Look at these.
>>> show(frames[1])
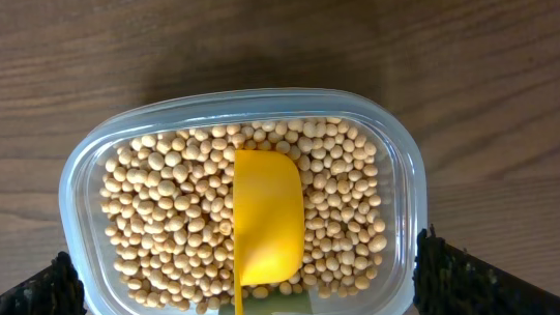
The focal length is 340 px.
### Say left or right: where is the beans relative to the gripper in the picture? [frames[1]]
left

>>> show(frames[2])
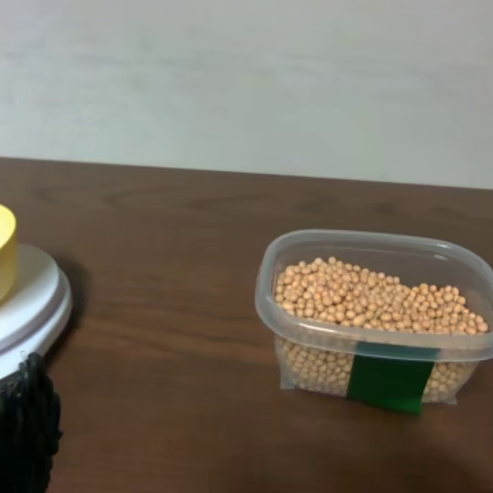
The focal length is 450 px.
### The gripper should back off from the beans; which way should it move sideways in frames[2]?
left

